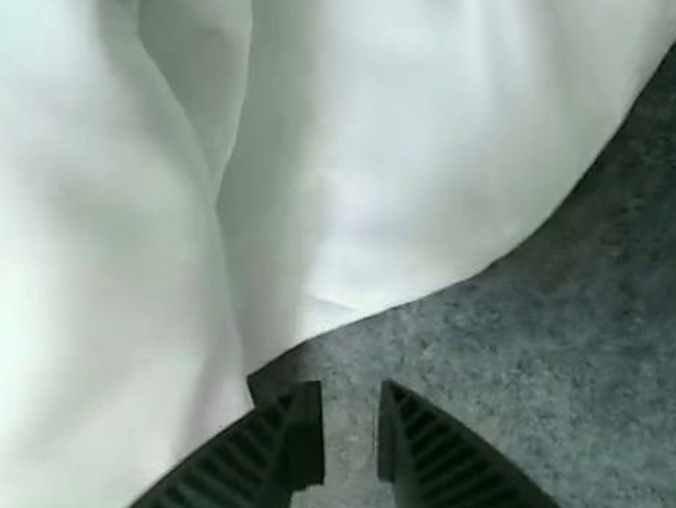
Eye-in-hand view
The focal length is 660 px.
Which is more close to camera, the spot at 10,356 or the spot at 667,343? the spot at 10,356
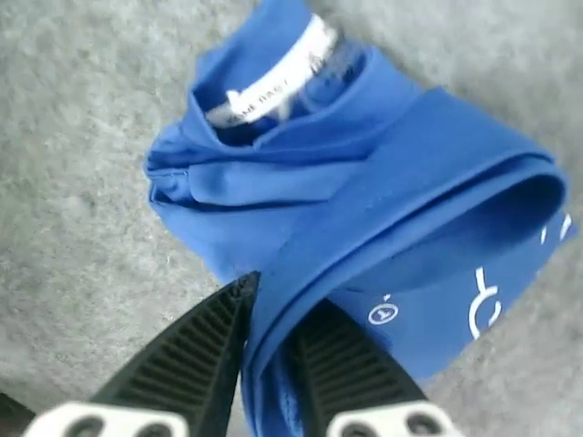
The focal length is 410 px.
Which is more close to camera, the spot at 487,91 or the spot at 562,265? the spot at 487,91
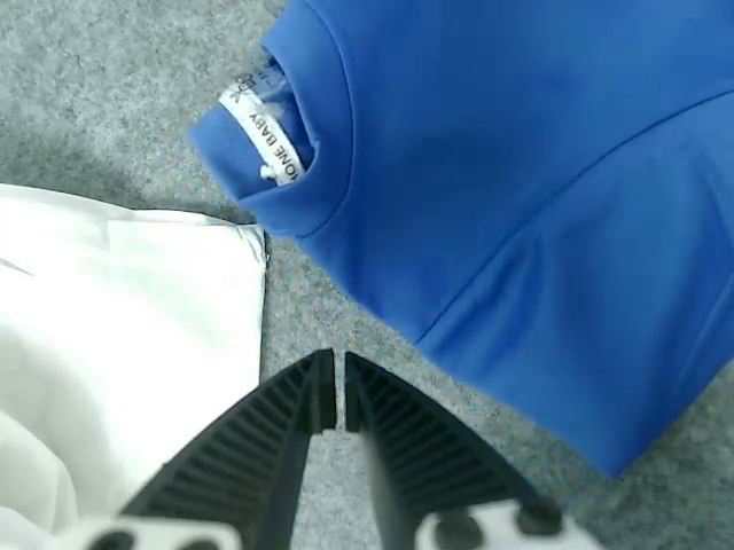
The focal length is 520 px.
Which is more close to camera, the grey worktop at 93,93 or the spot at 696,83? the spot at 696,83
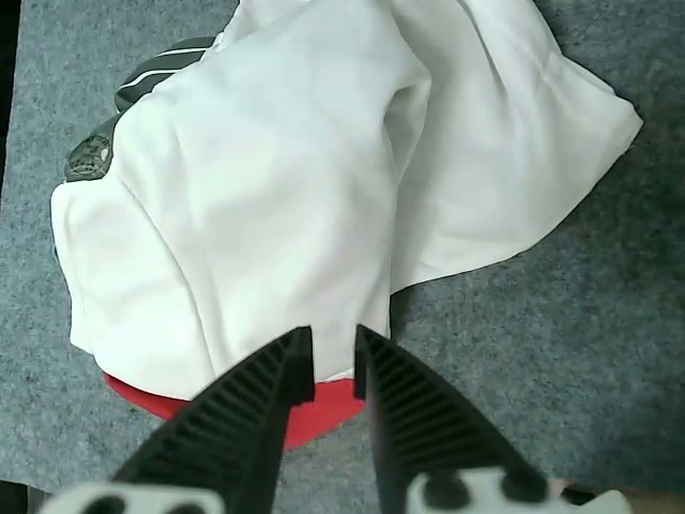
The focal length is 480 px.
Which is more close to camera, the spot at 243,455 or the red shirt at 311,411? the spot at 243,455
